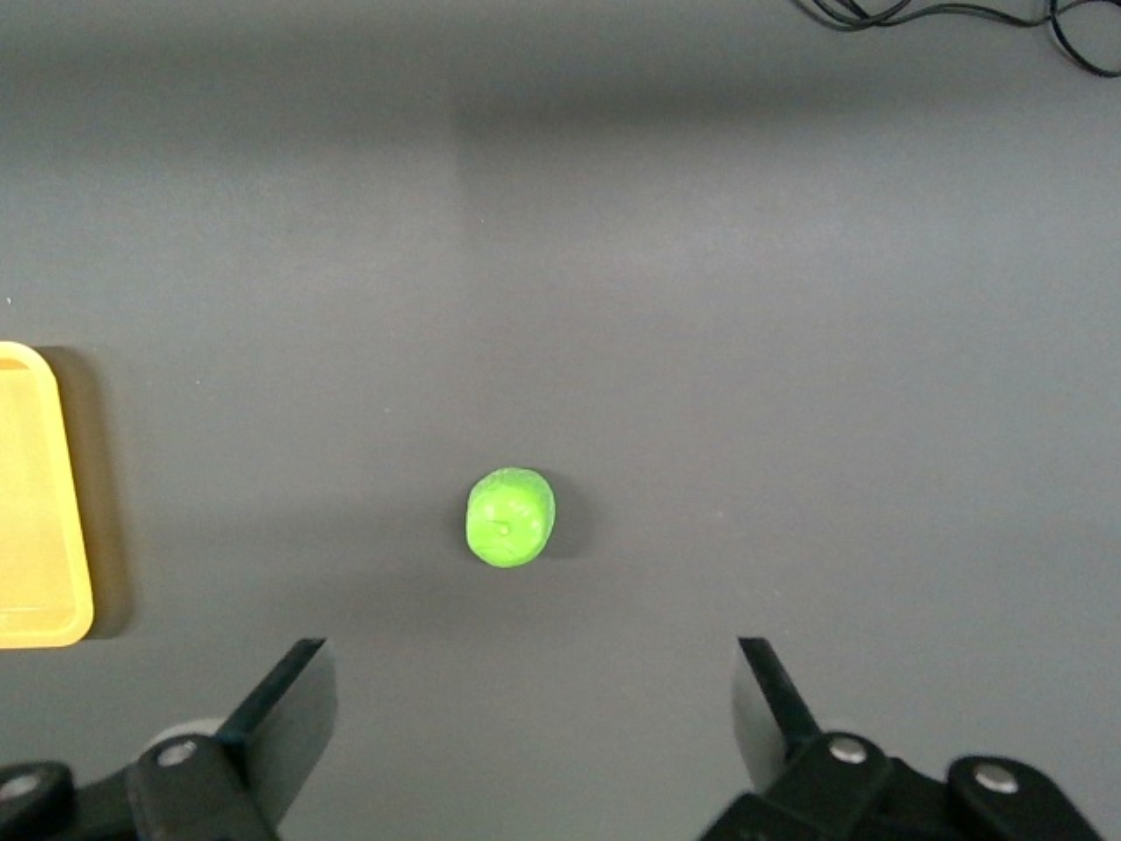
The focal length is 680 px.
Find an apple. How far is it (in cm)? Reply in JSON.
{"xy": [508, 519], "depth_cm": 51.6}
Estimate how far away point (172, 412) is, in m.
0.579
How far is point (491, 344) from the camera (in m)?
0.556
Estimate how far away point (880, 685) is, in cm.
58.8
